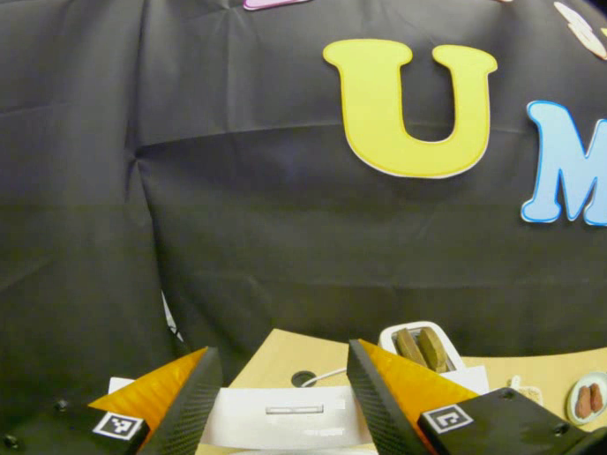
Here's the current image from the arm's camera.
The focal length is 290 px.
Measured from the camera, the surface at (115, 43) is 48.6 cm away.
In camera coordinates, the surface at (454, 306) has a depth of 61.8 cm.
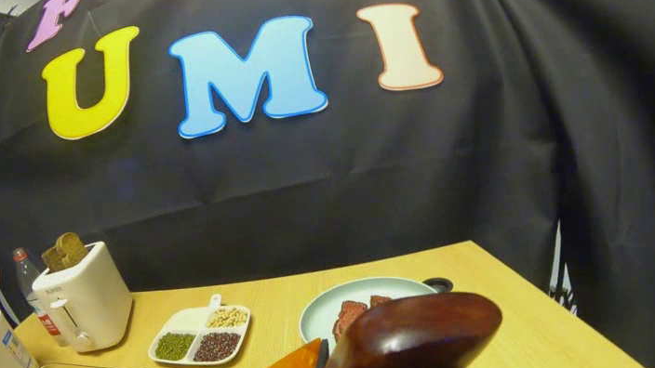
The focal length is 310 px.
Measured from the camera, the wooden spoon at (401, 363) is 4.2 cm away.
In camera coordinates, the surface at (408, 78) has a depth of 65.2 cm.
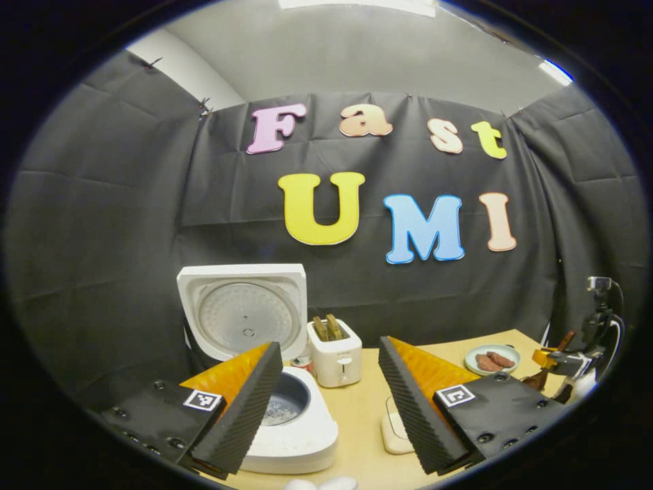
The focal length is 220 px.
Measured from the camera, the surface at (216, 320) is 39.9 cm away.
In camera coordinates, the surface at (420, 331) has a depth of 84.4 cm.
